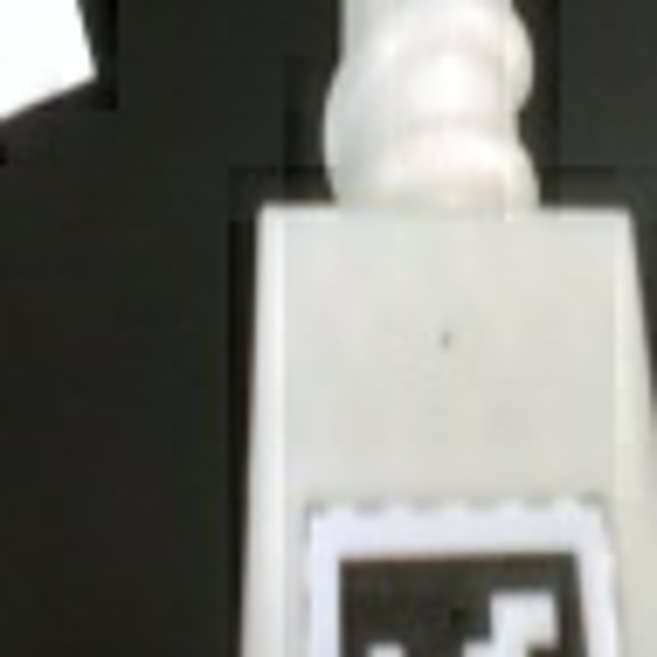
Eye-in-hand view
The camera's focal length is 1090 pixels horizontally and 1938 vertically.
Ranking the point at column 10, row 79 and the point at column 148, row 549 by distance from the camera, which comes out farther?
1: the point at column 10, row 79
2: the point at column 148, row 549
1
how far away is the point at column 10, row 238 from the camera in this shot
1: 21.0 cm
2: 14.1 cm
1
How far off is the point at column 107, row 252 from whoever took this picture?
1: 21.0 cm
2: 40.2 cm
1
